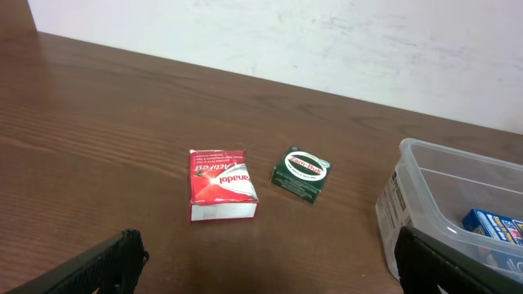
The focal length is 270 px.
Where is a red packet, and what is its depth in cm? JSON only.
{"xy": [224, 199], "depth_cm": 26.7}
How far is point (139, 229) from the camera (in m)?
0.260
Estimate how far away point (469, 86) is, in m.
0.564
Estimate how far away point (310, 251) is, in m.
0.275
